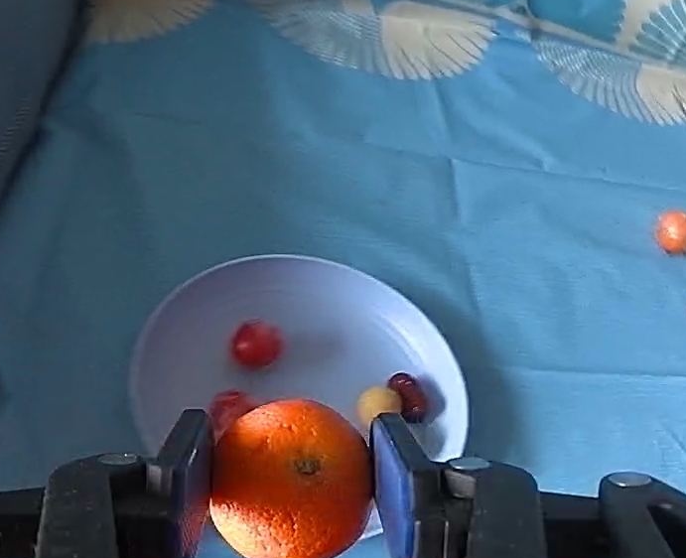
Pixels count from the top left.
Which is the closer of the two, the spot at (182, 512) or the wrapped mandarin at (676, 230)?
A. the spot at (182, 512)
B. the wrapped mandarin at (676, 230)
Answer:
A
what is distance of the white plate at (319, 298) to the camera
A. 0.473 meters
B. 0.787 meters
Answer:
A
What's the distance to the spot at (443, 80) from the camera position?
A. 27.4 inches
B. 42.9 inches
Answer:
A
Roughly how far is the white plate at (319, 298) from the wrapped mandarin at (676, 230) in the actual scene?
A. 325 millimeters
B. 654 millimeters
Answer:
A
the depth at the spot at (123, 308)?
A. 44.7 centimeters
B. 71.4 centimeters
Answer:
A
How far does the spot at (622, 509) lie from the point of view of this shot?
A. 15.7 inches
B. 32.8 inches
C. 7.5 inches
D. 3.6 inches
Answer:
D
